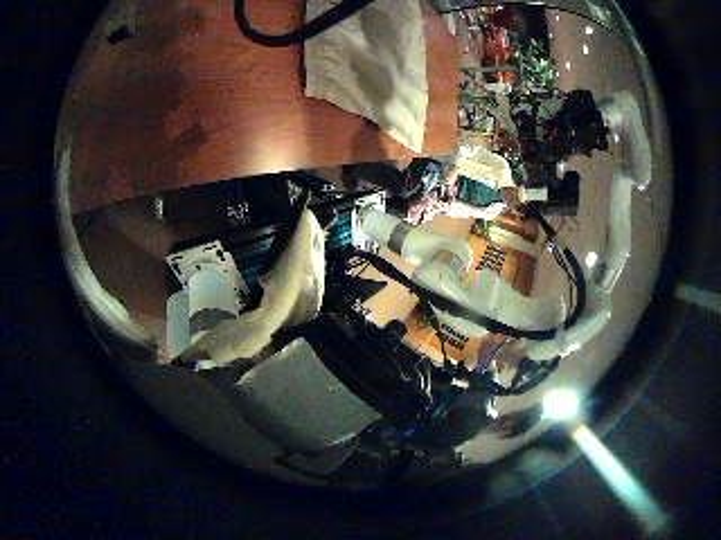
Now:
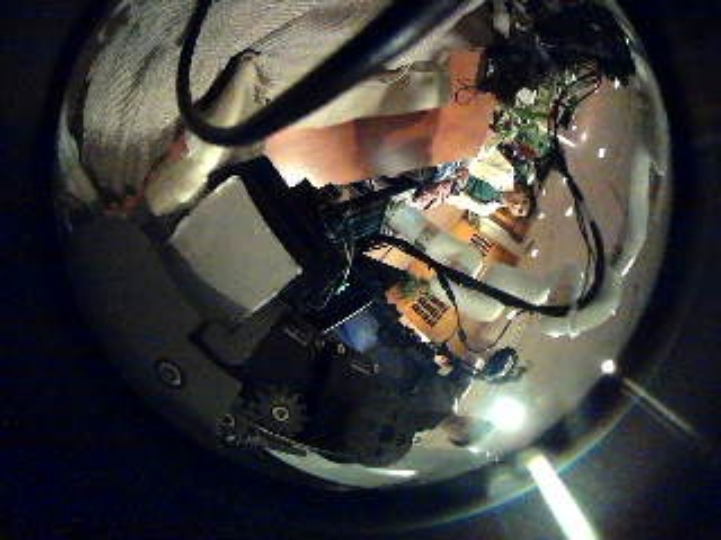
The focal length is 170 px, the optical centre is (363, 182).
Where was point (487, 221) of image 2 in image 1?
[495, 229]
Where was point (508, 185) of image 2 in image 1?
[504, 181]
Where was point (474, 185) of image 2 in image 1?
[467, 188]
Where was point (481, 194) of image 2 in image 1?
[478, 198]
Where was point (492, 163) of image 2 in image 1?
[481, 161]
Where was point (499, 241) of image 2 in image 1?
[512, 246]
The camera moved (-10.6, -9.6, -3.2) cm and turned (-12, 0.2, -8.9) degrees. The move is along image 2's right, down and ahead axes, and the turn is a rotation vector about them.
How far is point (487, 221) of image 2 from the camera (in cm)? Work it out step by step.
Same point in image 1: (495, 229)
Lens distortion: too large to triangulate
Estimated depth ≈ 472.4 cm
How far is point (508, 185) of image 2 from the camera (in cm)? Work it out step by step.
Same point in image 1: (504, 181)
Lens distortion: too large to triangulate
Estimated depth ≈ 101.3 cm
